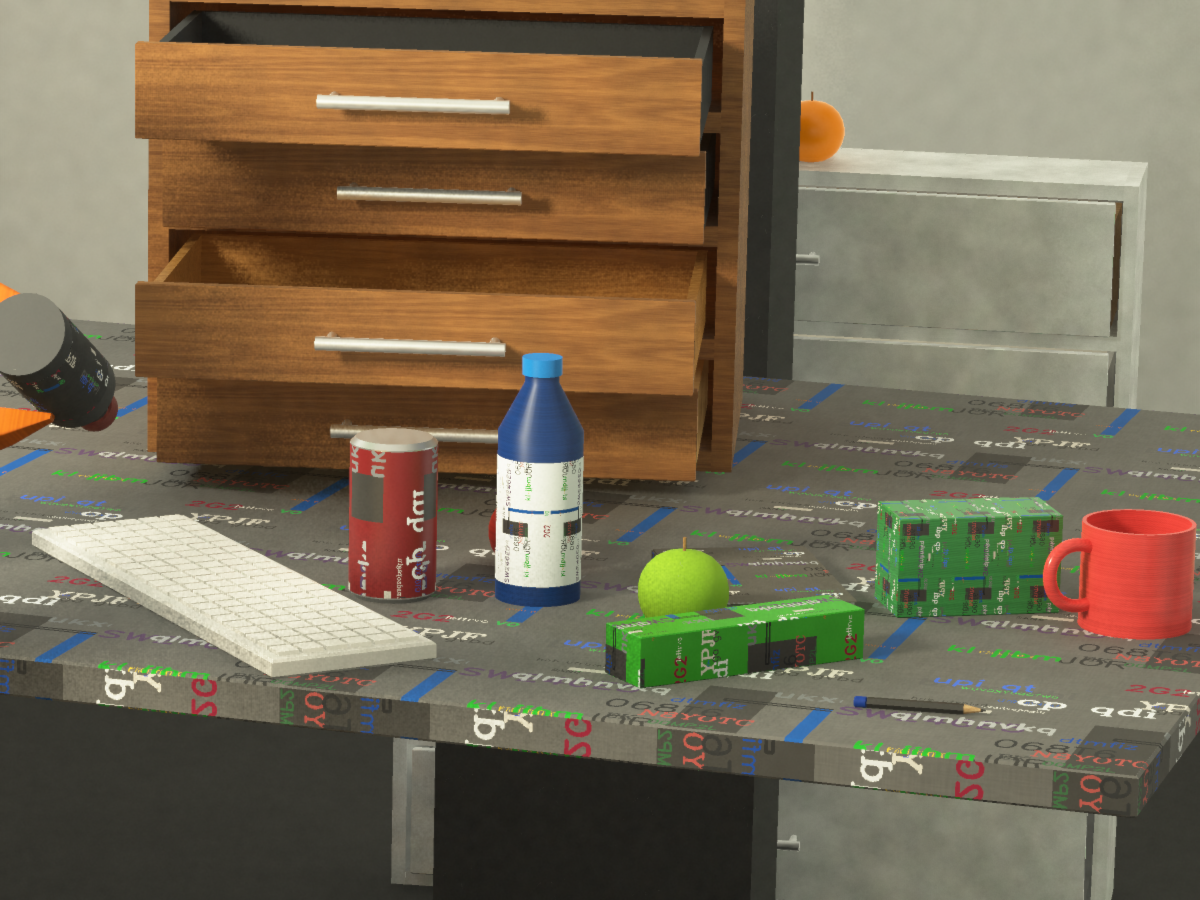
Input: Is the mug at 1130,574 out past 2 meters from the camera?
A) Yes
B) No
Output: A
Input: What's the depth of the pencil at 914,705 in this frame?
A) 1.02 meters
B) 3.39 meters
C) 1.53 meters
D) 2.27 meters
Output: B
Input: Out of the spot at 467,421 and the spot at 910,807, which one is the farther away?
A) the spot at 910,807
B) the spot at 467,421
Output: A
Input: How much farther away does the spot at 867,394 sit than the spot at 596,93?
A) 0.40 meters
B) 0.64 meters
Output: B
Input: distance from camera to the box at 965,556?
A) 7.16 meters
B) 3.65 meters
C) 27.57 meters
D) 14.05 meters
Output: B
Input: Give me the range from the camera to the spot at 1090,507.
A) 2.69 meters
B) 4.02 meters
Output: B
Input: Estimate depth: the spot at 677,70.
A) 3.80 meters
B) 7.70 meters
C) 5.41 meters
Output: A
Input: How far does the spot at 759,618 lie from the point of view of this shot?
A) 3.49 meters
B) 6.85 meters
Output: A
